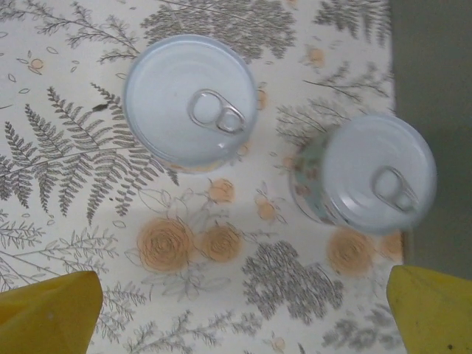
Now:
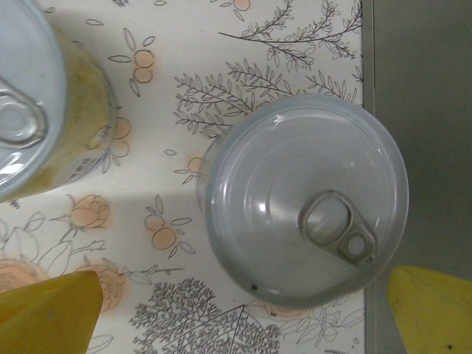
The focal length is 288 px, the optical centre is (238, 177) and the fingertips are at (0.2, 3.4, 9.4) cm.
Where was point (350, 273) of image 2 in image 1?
[401, 217]
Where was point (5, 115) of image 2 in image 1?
[227, 118]
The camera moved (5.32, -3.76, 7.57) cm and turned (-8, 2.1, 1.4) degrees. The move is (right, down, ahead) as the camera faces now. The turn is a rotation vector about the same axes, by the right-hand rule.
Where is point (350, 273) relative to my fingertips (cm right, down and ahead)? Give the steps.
Match in image 1: (401, 217)
Lens distortion: small
Without the rotation = (401, 217) rotated by (8, -2.1, -1.4) degrees = (386, 172)
Disparity in y = 172 - 273 = -101 px
Pixels from centre = 172 - 177 = -5 px
Depth = (focal length * move down - pixels from centre * move ahead) / disparity = (288 * (-3.76) - (-5) * 7.57) / (-101) = (-1082.88 - (-37.85)) / (-101) = -1045.03 / (-101) = 10.3 cm
Right of the camera = (x - centre x) * depth / focal length = (350 - 238) * 10.3 / 288 = 4.0 cm
Down from the camera = (y - centre y) * depth / focal length = (273 - 177) * 10.3 / 288 = 3.4 cm
From the fingertips = (right, down, depth) - fingertips = (4.0, 3.4, 10.3) - (0.2, 3.4, 9.4) = (3.8, 0.0, 0.9) cm
Between the fingers? maybe
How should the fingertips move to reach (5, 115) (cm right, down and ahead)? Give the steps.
Match in image 1: (227, 118)
Lens distortion: small
Without the rotation = (227, 118) rotated by (8, -2.1, -1.4) degrees = (214, 75)
Disparity in x = 214 - 5 = 209 px
Pixels from centre = 214 - 238 = -24 px
Depth = (focal length * move right - pixels from centre * move ahead) / disparity = (288 * 5.32 - (-24) * 7.57) / 209 = (1532.16 - (-181.68)) / 209 = 1713.84 / 209 = 8.2 cm
Right of the camera = (x - centre x) * depth / focal length = (5 - 238) * 8.2 / 288 = -6.6 cm
Down from the camera = (y - centre y) * depth / focal length = (115 - 177) * 8.2 / 288 = -1.8 cm
From the fingertips = (right, down, depth) - fingertips = (-6.6, -1.8, 8.2) - (0.2, 3.4, 9.4) = (-6.8, -5.2, -1.2) cm
Between the fingers? no
